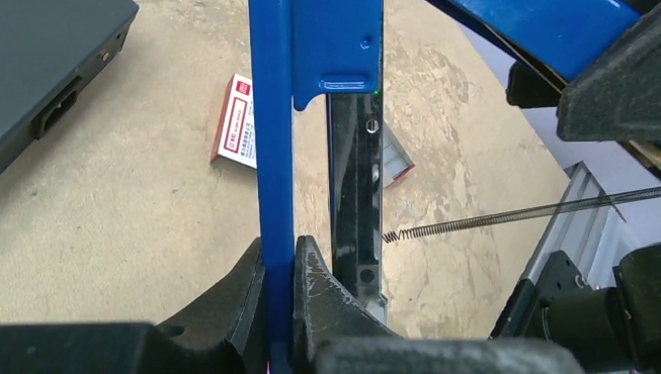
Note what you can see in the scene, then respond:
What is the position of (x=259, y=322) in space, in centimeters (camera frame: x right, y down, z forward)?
(-1.3, 2.4, 7.8)

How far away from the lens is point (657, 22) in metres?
0.10

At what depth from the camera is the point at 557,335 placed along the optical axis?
36.9 cm

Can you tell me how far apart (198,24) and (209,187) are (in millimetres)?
132

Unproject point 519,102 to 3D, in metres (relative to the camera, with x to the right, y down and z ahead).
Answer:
(0.058, -0.026, 0.135)

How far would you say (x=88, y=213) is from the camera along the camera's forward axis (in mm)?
219

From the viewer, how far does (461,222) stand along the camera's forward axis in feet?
1.32

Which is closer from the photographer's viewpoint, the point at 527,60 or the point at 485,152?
the point at 527,60

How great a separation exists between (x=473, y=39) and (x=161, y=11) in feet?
1.40

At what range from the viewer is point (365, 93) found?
10.8cm

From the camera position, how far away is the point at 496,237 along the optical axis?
1.405ft

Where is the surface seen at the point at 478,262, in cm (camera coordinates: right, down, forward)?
(13.1, 6.7, 39.5)

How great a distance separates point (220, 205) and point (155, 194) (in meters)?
0.04

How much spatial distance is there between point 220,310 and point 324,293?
0.02 m

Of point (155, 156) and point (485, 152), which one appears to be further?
point (485, 152)

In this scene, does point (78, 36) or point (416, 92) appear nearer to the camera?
point (78, 36)

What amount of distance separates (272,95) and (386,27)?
41.1 cm

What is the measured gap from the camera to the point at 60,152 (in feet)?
0.73

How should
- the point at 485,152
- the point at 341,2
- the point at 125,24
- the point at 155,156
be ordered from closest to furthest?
the point at 341,2, the point at 125,24, the point at 155,156, the point at 485,152

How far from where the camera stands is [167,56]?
287mm

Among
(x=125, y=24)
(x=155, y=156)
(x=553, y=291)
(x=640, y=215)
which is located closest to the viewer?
(x=125, y=24)

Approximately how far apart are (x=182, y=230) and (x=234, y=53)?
15.0 centimetres

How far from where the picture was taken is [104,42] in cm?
21.5
